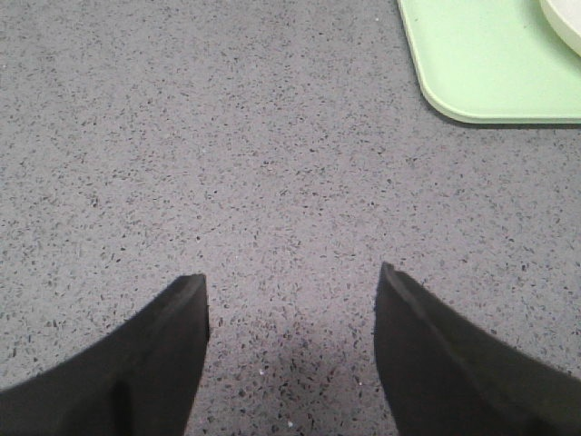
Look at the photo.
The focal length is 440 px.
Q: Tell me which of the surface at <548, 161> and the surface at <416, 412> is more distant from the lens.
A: the surface at <548, 161>
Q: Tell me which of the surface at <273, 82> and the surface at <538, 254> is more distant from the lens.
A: the surface at <273, 82>
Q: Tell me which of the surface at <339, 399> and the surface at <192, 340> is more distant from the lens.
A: the surface at <339, 399>
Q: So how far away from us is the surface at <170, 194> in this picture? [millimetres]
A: 265 mm
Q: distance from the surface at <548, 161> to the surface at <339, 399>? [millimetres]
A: 207 mm
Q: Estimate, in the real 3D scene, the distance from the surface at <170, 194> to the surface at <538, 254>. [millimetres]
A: 217 mm
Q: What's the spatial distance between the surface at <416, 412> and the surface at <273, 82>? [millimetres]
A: 266 mm
